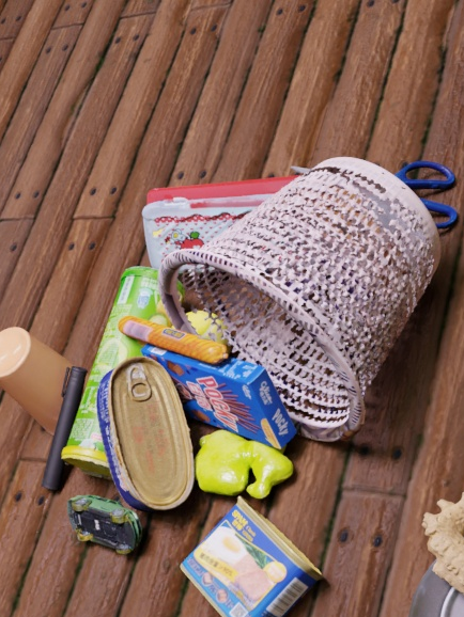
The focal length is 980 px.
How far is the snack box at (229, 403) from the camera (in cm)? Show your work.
Opposite edges: (143, 346), (295, 435)
Actual span across the view ≈ 16.7 cm
Apparent span = sqrt((295 - 143)^2 + (435 - 346)^2) = 176 px
Depth = focal length * actual span / apparent span = 980 * 16.7 / 176 = 93.0 cm
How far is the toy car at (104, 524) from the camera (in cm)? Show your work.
Opposite edges: (67, 511), (141, 535)
Actual span across the view ≈ 7.6 cm
Apparent span = sqrt((141 - 67)^2 + (535 - 511)^2) = 78 px
Depth = focal length * actual span / apparent span = 980 * 7.6 / 78 = 95.5 cm
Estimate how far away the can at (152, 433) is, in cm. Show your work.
Opposite edges: (130, 358), (161, 511)
Actual span across the view ≈ 15.0 cm
Apparent span = sqrt((161 - 130)^2 + (511 - 358)^2) = 156 px
Depth = focal length * actual span / apparent span = 980 * 15.0 / 156 = 94.2 cm
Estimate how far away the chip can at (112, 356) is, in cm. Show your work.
Opposite edges: (154, 269), (83, 472)
Actual span across the view ≈ 22.1 cm
Apparent span = sqrt((154 - 83)^2 + (472 - 269)^2) = 215 px
Depth = focal length * actual span / apparent span = 980 * 22.1 / 215 = 100.7 cm
